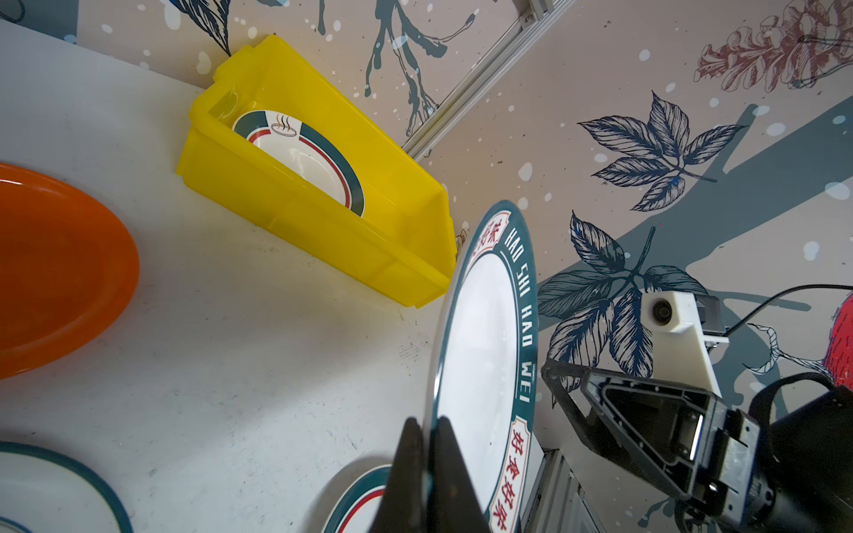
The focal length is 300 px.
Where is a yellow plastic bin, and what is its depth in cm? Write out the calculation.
Location: (300, 216)
Edges: (201, 94), (453, 235)
Size in pixels = √((453 − 201)² + (235 − 94)²) = 289 px
Real size ≈ 37.6 cm
Depth = focal length × real size ÷ size in pixels = 300 × 37.6 ÷ 289 = 39.0 cm
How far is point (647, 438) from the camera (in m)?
0.205
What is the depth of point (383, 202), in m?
0.594
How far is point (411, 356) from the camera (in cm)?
45.3
